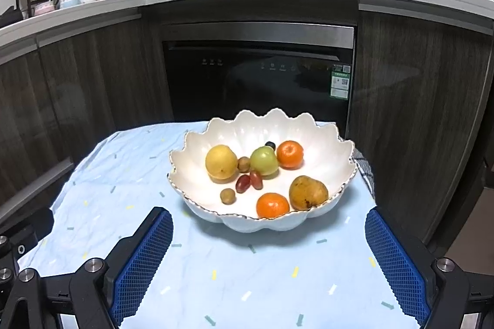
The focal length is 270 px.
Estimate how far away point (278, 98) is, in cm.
70.6
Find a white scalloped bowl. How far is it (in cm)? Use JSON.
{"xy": [328, 161], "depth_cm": 44.0}
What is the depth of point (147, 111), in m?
0.85
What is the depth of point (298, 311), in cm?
24.1
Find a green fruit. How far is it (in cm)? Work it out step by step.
Location: (263, 159)
Edge pixels: (258, 147), (268, 175)
Span in the image = √((268 − 258)² + (175 − 147)²) = 30 px
Real span ≈ 4.8 cm
Depth = focal length × real span ÷ span in the image = 270 × 4.8 ÷ 30 = 43.2 cm
